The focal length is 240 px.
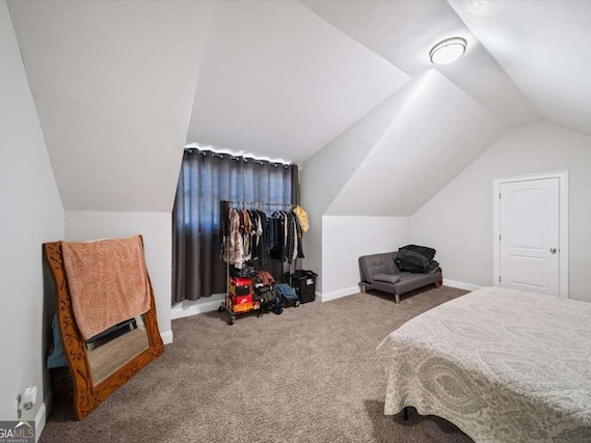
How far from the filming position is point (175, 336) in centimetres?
258

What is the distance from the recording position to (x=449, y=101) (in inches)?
106

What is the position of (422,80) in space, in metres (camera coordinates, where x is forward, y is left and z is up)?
(2.31, -1.27, 1.40)

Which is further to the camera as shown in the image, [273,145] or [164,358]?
[273,145]

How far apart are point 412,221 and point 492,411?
4434 mm

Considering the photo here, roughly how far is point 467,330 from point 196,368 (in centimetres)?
208

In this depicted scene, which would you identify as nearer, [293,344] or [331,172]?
[293,344]

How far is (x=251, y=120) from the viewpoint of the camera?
104 inches

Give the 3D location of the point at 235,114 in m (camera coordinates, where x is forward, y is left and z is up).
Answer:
(2.50, 0.63, 1.12)

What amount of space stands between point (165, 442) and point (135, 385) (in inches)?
26.7

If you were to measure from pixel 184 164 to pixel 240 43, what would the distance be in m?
1.69

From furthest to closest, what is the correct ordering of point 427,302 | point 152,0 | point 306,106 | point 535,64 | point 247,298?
point 427,302 → point 247,298 → point 306,106 → point 535,64 → point 152,0

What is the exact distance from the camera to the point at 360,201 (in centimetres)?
378

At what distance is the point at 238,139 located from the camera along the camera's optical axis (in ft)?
9.72

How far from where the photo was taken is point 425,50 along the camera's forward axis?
193 centimetres

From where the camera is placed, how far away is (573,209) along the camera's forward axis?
3.16 m

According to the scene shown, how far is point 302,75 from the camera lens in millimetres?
2112

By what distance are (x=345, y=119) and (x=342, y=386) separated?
2.76m

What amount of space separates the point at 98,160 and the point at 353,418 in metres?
2.60

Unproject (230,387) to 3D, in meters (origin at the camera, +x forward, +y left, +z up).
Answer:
(1.80, 0.49, -1.26)

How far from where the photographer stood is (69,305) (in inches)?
65.5

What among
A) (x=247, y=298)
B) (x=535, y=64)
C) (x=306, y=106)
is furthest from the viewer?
(x=247, y=298)

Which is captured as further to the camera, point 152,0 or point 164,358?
point 164,358
